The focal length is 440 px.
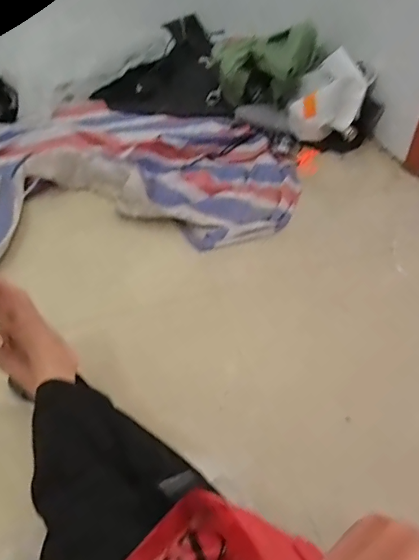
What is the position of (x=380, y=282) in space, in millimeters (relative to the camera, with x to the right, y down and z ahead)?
(402, 6, 1044)

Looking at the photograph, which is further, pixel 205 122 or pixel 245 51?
pixel 205 122

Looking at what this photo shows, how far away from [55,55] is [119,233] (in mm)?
1150

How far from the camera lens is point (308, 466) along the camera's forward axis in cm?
76.1

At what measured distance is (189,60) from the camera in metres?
2.071

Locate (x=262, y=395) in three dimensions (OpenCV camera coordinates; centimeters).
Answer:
(9.8, 21.2, 82.0)

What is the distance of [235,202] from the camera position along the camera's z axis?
127.1 cm

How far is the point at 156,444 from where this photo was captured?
2.054ft

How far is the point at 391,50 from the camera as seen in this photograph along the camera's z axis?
1476mm

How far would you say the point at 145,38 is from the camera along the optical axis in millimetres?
2163

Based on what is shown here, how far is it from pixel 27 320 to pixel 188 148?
0.928 meters

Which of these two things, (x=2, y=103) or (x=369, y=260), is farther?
(x=2, y=103)

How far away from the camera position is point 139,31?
84.59 inches

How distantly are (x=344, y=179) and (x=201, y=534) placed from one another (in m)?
1.204

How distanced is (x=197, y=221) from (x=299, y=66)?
0.715 m

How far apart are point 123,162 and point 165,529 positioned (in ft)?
3.825

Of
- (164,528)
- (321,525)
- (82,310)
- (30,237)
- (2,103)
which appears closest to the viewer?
(164,528)

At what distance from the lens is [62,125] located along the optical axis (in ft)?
5.102

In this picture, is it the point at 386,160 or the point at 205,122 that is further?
the point at 205,122

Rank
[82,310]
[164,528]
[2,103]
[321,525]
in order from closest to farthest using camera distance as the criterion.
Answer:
[164,528]
[321,525]
[82,310]
[2,103]

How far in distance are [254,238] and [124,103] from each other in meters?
0.979

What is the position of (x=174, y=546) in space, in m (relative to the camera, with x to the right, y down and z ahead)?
(-0.027, 0.207, 0.345)

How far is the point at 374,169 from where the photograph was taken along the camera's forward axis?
136.0 centimetres
